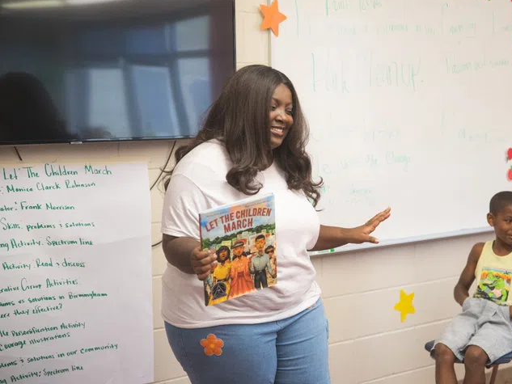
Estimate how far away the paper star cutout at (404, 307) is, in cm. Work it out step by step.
Edges: (401, 289), (401, 322)
Actual size ≈ 14.7 cm
Size in the image = 322 − 289 = 33 px
Focal length ≈ 640 px
Distance = focal length × actual size / size in the image = 640 × 14.7 / 33 = 285.1 cm
